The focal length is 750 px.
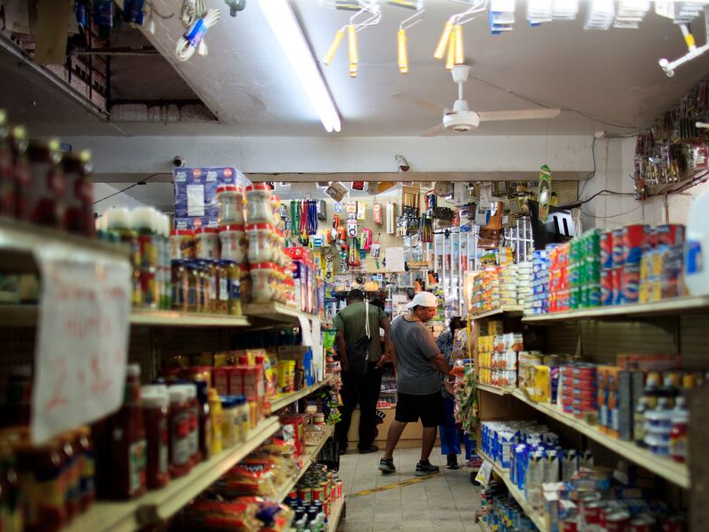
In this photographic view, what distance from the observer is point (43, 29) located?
3439 mm

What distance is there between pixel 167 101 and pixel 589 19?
473cm

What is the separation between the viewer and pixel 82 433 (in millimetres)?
1708

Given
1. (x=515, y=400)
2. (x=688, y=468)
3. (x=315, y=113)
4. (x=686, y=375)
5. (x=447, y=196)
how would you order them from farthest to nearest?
(x=447, y=196)
(x=315, y=113)
(x=515, y=400)
(x=686, y=375)
(x=688, y=468)

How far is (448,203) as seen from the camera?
10.9 meters

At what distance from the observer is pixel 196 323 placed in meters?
2.44

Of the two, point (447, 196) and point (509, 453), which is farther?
point (447, 196)

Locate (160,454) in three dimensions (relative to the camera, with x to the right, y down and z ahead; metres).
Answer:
(-0.50, 0.49, 1.98)

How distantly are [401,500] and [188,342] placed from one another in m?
3.70

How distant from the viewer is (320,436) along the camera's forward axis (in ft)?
19.8

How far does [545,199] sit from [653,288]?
5.18m

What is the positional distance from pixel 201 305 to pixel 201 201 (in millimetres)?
1142

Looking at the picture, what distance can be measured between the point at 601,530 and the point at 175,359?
196cm

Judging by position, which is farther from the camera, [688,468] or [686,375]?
[686,375]

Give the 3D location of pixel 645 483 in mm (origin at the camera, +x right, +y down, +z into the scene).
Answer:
(1332, 997, 3326)

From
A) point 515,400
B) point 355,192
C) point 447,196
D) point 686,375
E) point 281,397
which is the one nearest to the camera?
point 686,375

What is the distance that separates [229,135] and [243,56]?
8.39 feet

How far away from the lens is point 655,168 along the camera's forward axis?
698 centimetres

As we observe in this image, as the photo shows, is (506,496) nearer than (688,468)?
No

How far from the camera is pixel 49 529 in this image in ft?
4.82

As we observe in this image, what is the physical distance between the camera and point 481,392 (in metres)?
6.18

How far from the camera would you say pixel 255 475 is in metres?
3.54

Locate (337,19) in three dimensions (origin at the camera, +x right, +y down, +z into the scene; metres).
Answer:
(-0.11, -1.61, 4.89)
